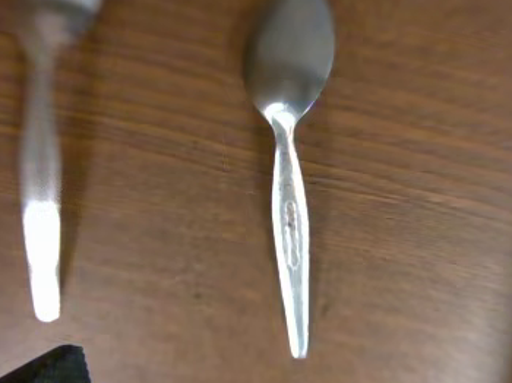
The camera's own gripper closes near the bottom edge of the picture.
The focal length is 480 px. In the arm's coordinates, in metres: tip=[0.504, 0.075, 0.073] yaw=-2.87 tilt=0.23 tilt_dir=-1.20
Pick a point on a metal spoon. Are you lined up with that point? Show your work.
Metal spoon: pixel (291, 48)
Spot straight below the gripper: (320, 246)
Error right in the image: about -0.009 m
Error up in the image: about 0.067 m
Image right, in the arm's axes = (cos(yaw), sin(yaw)) = (cos(-2.87), sin(-2.87)) = (-0.963, -0.268)
Image up, in the arm's axes = (-sin(yaw), cos(yaw)) = (0.268, -0.963)
Move = error right * image right + error up * image up = -0.009 * (-0.963, -0.268) + 0.067 * (0.268, -0.963) = (0.027, -0.062) m
Target = tip + move = (0.504, 0.075) + (0.027, -0.062) = (0.531, 0.013) m
Length of the move = sqrt(0.027^2 + (-0.062)^2) = 0.068 m
Lined up (within 0.02 m)? 0.068 >= 0.02, so no
